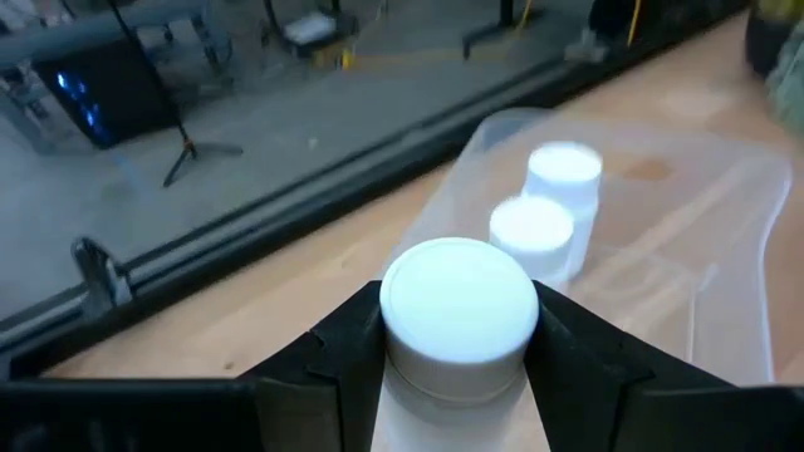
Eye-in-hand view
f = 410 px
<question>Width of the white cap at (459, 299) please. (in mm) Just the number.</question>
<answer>34</answer>
